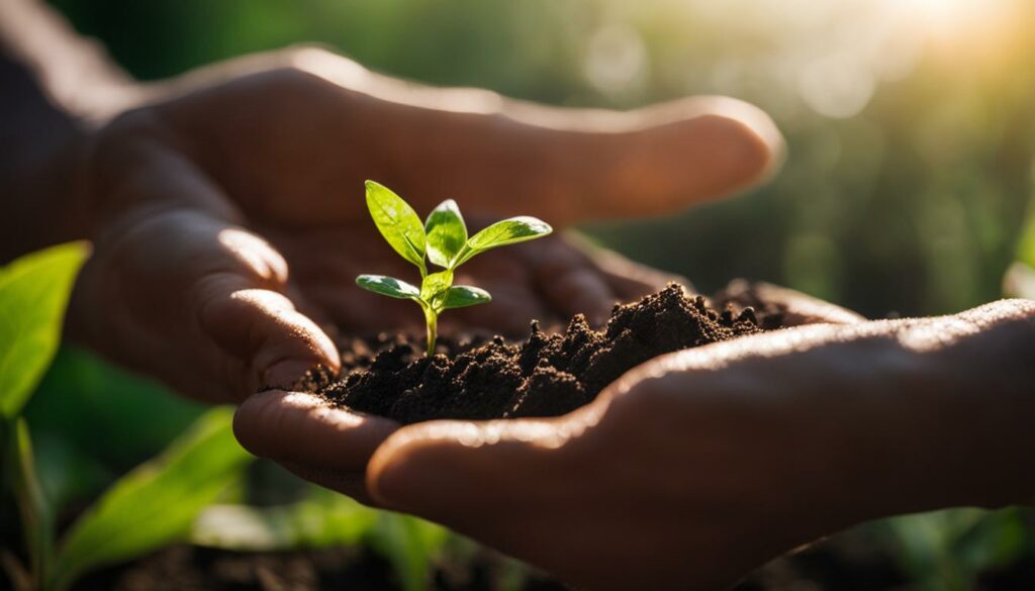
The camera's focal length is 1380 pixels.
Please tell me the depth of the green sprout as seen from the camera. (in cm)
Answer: 36.1
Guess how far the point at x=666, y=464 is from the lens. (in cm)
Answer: 28.4
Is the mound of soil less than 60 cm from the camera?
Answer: yes
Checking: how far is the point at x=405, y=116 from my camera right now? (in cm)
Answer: 51.1
